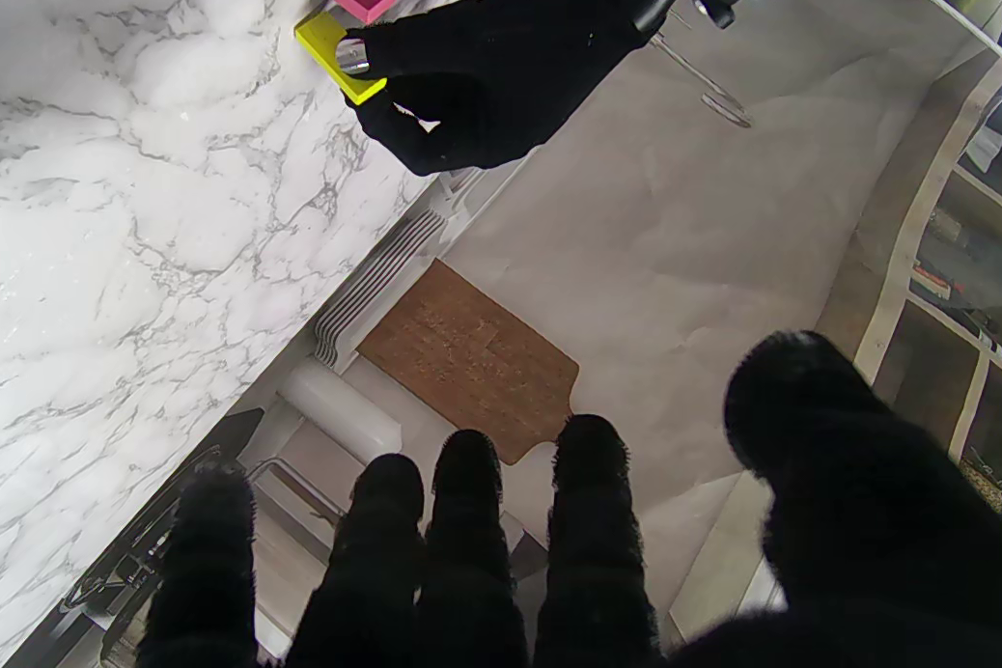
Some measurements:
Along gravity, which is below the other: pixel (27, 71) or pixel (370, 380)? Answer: Pixel (27, 71).
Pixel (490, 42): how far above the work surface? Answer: 4 inches.
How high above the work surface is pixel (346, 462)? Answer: 5 inches.
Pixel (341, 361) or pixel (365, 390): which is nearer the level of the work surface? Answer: Pixel (341, 361).
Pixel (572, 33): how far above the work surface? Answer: 5 inches.
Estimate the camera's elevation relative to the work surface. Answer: 6 inches.
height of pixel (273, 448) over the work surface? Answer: 2 inches.
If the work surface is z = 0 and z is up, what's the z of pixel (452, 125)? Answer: 3 inches.
